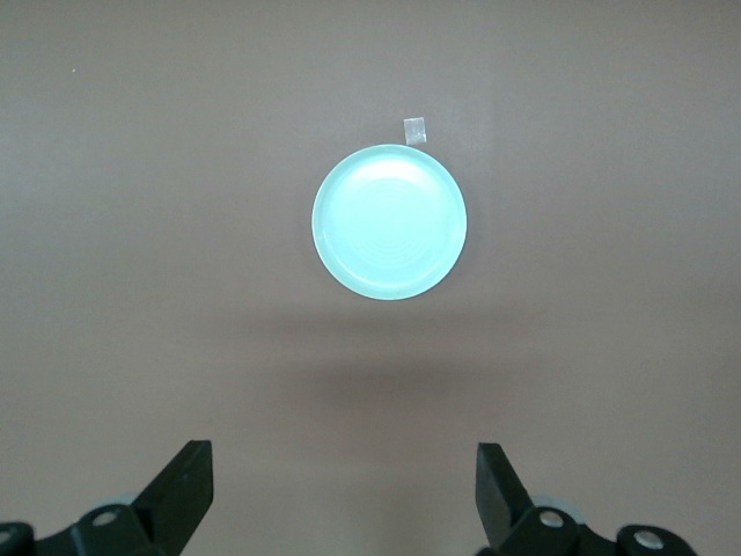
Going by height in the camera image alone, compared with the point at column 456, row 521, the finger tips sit higher.
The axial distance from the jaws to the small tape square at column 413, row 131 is 38.5 cm.
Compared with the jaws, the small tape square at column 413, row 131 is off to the right.
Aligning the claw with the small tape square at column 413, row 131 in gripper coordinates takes 5.7 cm to the right and 20.8 cm up.
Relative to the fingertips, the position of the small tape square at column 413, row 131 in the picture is higher.
